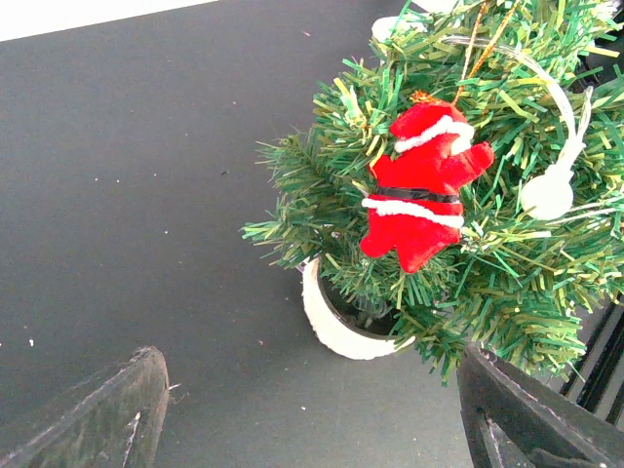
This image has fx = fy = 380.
The smooth white bead at <546, 195>: nearer than 5 centimeters to the end effector's fingertips?
(A) No (B) Yes
-> A
wrist camera vertical offset from the gripper axis to the red felt Santa at <422, 186>
(A) 3 centimeters down (B) 3 centimeters up
-> B
How much further along its pointing direction must the tool tip go to reach the level of the red felt Santa at <422, 186>?
(A) 2 centimeters (B) 1 centimeter (C) 10 centimeters (D) 5 centimeters
-> D
Which way is the red felt Santa at <422, 186> from the gripper, left or right?
(A) right (B) left
-> A
